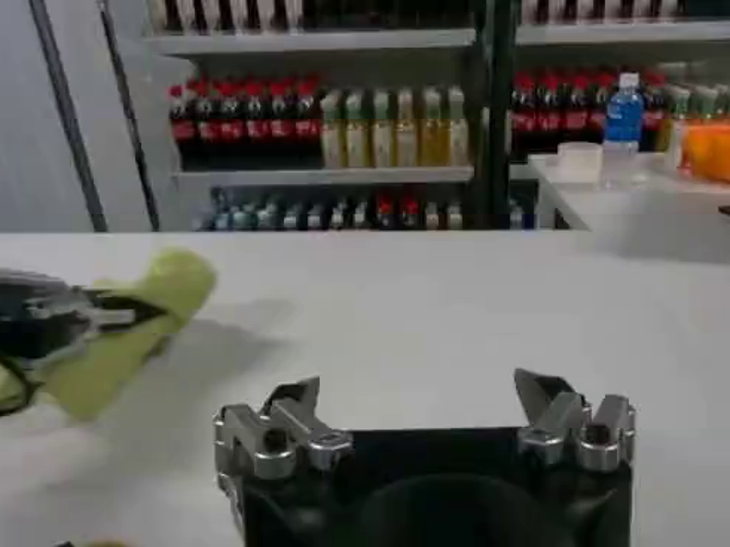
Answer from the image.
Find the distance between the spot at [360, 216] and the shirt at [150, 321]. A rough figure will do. 1.12 metres
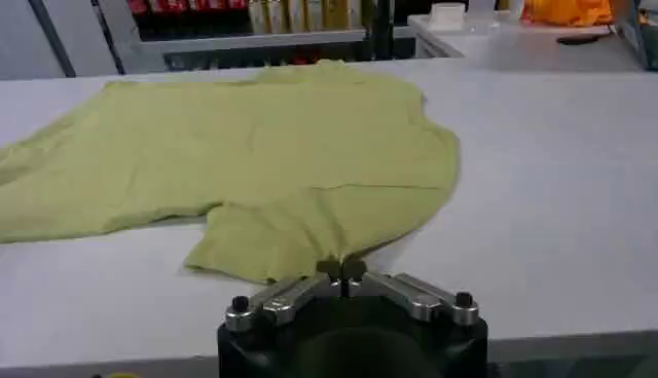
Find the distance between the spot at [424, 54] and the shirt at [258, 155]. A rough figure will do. 1.01 metres
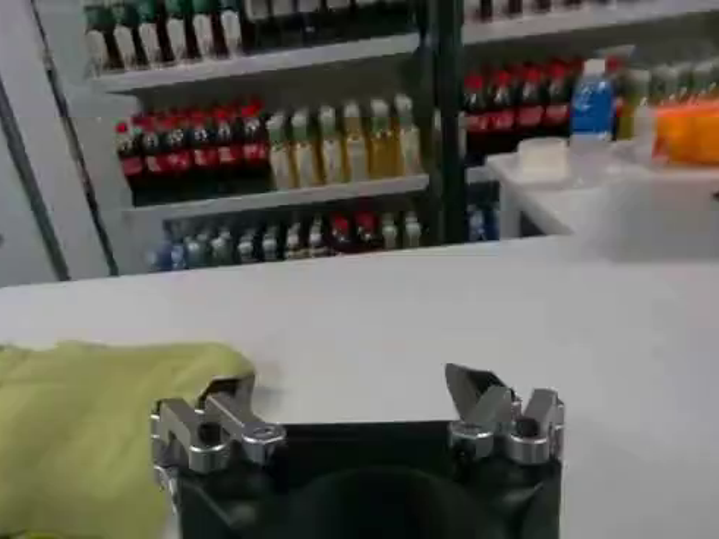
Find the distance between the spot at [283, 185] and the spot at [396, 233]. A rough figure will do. 0.35 metres
